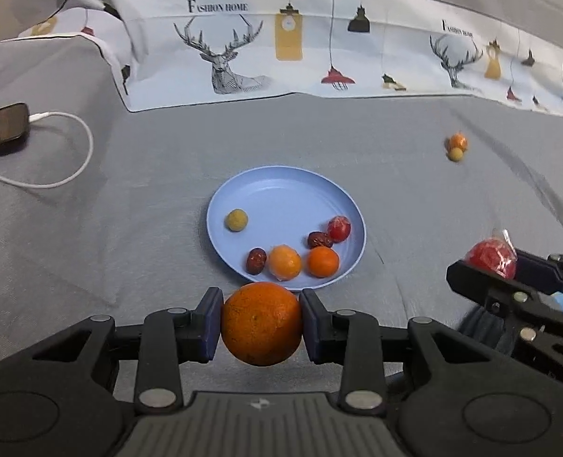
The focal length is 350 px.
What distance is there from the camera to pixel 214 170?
1.649 feet

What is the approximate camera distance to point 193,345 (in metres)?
0.094

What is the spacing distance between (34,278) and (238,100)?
1.630 feet

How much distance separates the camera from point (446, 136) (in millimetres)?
644

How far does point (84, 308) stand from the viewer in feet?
0.950

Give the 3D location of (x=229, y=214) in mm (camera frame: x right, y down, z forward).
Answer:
(-66, -18, 440)

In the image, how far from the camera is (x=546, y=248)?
0.482 m

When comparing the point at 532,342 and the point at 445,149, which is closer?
the point at 532,342

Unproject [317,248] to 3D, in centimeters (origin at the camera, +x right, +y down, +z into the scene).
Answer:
(4.2, 2.3, 40.3)

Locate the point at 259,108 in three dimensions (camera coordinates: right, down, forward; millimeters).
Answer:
(-39, -219, 615)

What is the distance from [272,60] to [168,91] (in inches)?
9.20

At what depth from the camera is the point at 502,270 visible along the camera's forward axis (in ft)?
0.522

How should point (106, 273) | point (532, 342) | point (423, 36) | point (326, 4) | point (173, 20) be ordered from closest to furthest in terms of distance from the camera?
1. point (532, 342)
2. point (106, 273)
3. point (173, 20)
4. point (326, 4)
5. point (423, 36)

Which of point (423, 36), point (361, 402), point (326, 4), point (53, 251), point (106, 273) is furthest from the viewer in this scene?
point (423, 36)

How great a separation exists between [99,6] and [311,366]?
0.719m

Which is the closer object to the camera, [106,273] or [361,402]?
[361,402]

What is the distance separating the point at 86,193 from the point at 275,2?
21.79 inches

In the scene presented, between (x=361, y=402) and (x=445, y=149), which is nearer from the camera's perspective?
(x=361, y=402)

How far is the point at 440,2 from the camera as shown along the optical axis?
2.207 ft

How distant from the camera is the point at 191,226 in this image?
1.406ft

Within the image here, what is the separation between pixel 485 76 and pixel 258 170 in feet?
2.569

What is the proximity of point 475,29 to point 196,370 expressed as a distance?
0.993m

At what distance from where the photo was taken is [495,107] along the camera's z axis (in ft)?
2.492
